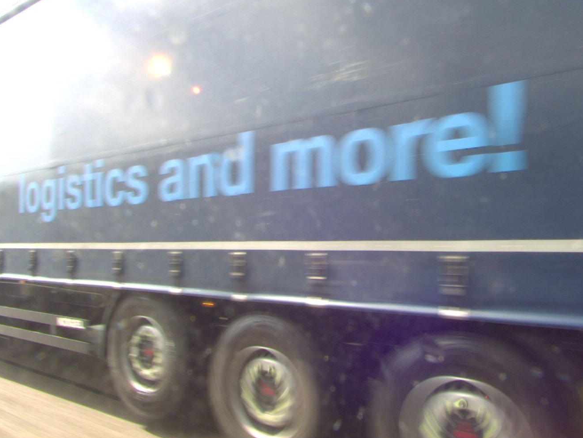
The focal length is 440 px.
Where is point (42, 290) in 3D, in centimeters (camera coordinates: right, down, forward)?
(-306, 87, 576)

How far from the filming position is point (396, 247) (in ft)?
6.92

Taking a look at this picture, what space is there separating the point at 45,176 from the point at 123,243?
1476 millimetres

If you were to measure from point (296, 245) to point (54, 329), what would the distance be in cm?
393

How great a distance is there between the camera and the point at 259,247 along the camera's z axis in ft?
8.82

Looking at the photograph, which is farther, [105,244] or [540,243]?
[105,244]

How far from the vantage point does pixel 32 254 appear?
15.5ft

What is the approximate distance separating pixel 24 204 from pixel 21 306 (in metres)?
1.16

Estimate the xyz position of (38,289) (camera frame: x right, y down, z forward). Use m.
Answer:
(-3.15, 0.87, 5.84)

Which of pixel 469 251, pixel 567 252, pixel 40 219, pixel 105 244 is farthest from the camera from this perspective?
pixel 40 219

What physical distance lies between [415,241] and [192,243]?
5.65 feet

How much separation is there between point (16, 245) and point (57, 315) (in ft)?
3.02

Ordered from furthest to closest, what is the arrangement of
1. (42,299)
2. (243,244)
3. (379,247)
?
(42,299) > (243,244) > (379,247)

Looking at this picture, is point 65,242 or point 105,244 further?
point 65,242

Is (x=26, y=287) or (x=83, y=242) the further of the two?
(x=26, y=287)

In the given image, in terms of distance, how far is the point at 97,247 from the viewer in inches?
154

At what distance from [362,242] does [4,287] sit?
18.4 ft

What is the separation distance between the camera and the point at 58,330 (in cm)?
517

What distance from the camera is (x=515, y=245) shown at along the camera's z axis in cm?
178

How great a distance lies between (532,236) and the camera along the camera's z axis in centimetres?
163

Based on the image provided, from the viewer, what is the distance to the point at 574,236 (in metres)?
1.56

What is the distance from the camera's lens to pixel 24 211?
482cm

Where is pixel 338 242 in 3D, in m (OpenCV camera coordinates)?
(0.26, 0.13, 2.34)
